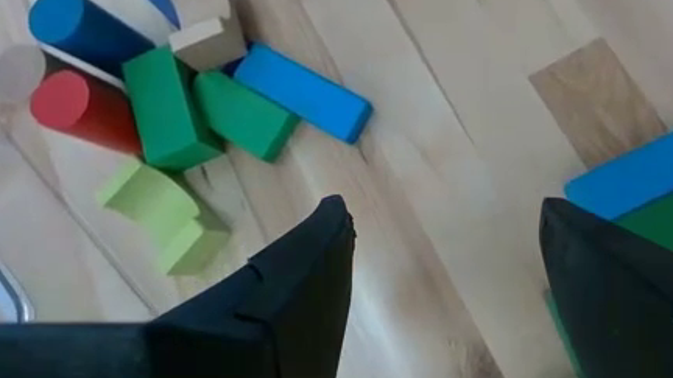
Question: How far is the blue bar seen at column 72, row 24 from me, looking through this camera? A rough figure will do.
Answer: 24 cm

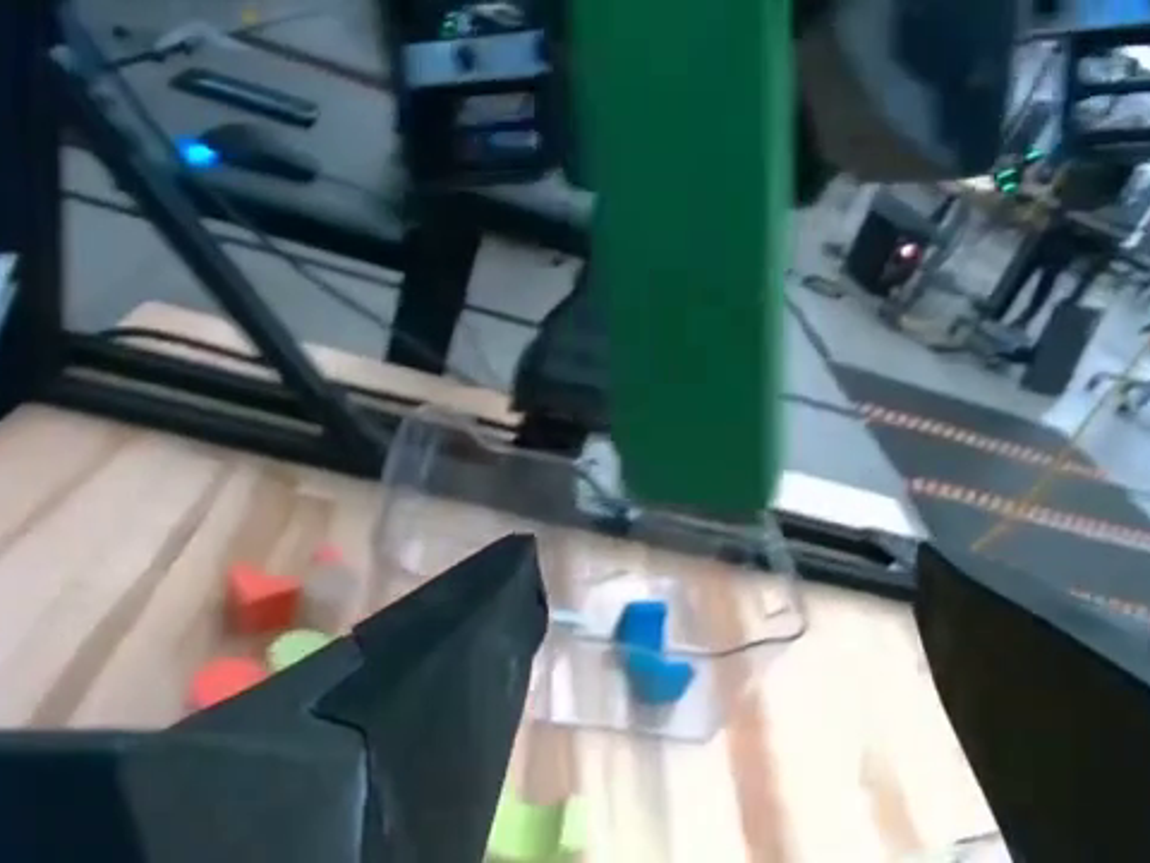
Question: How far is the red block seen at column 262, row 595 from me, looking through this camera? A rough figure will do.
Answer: 43 cm

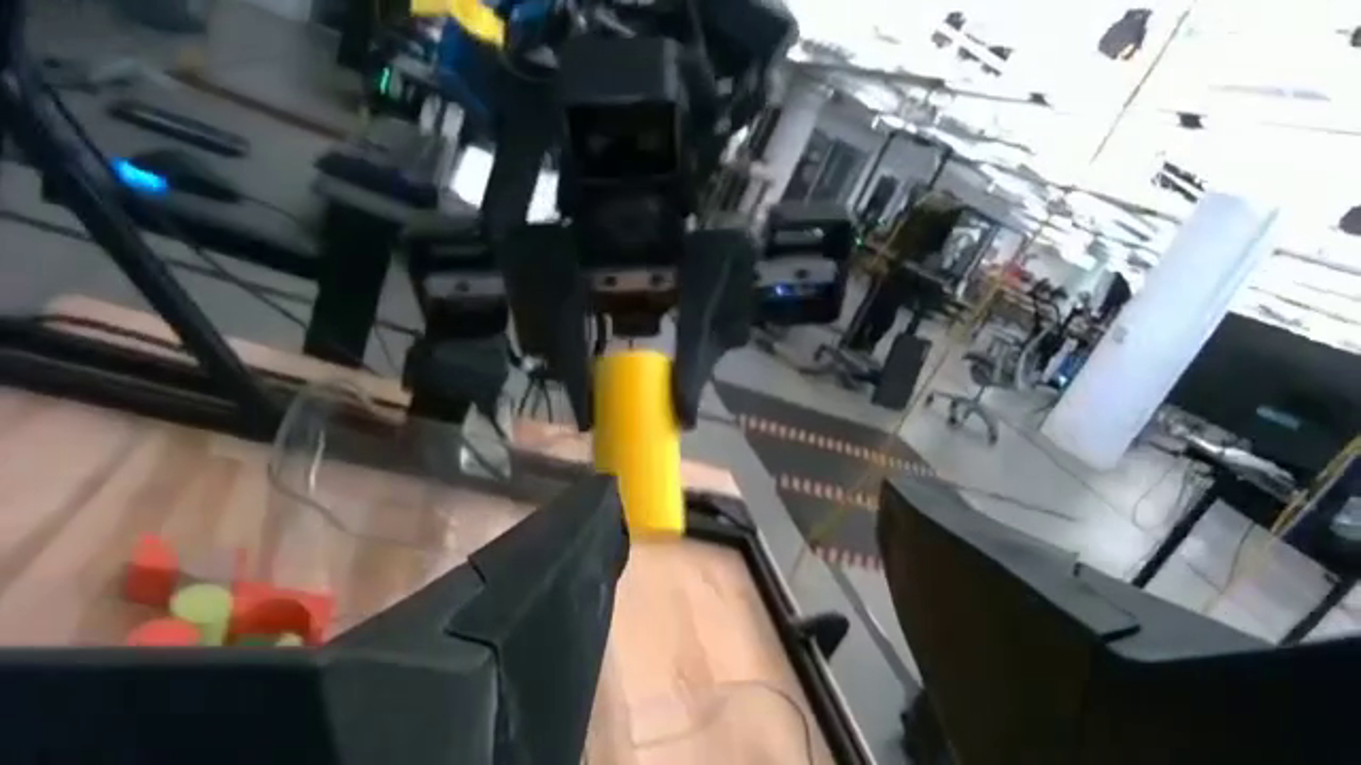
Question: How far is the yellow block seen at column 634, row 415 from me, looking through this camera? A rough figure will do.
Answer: 23 cm

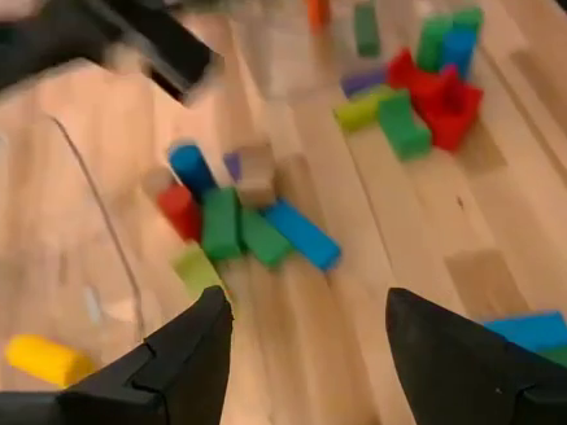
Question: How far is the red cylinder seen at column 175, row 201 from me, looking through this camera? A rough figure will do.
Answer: 35 cm

